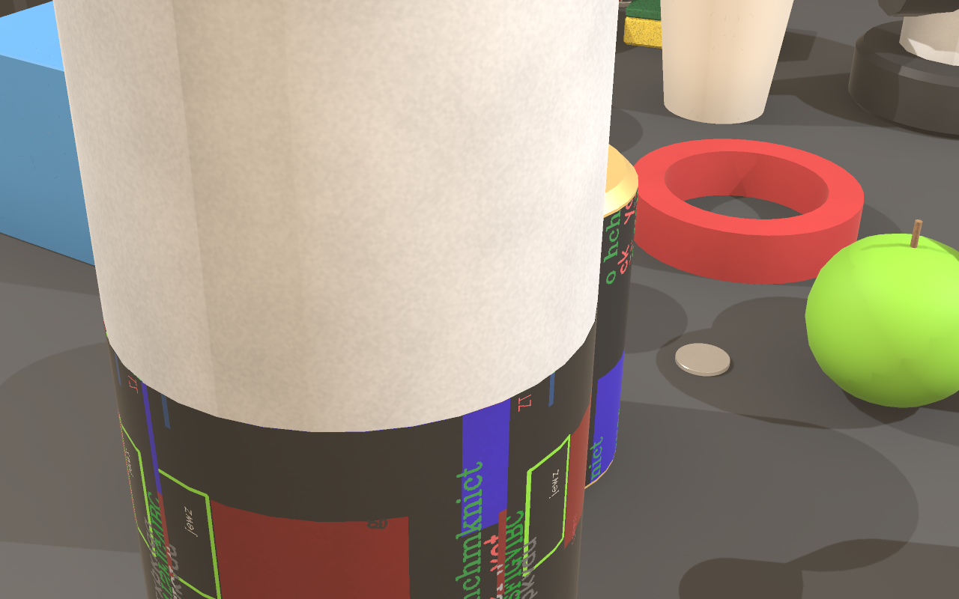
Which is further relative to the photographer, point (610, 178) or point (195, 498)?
point (610, 178)

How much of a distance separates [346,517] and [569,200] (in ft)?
0.200

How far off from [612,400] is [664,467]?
0.040m

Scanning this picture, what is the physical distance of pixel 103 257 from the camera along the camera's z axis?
19.6 cm

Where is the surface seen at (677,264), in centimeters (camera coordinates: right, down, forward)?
(8.9, -1.6, 55.9)

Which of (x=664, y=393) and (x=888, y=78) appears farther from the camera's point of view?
(x=888, y=78)

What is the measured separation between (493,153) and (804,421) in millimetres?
316

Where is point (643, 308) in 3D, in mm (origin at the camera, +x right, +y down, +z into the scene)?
(70, 4, 530)

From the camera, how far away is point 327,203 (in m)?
0.169

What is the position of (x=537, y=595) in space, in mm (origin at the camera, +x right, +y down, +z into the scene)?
(11, 54, 226)

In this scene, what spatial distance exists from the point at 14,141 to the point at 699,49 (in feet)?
1.186

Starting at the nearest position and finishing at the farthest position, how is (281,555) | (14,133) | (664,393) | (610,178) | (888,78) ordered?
(281,555) < (610,178) < (664,393) < (14,133) < (888,78)

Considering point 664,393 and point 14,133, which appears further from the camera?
point 14,133

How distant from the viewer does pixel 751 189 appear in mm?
625

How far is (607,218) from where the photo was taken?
368 mm

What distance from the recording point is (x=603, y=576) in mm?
386

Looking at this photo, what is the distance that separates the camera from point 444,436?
0.193 m

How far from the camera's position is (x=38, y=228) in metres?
0.564

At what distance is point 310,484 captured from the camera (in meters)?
0.193

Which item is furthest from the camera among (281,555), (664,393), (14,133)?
(14,133)

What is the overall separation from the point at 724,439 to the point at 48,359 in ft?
0.859

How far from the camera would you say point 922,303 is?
432 mm

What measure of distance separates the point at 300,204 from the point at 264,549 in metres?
0.064
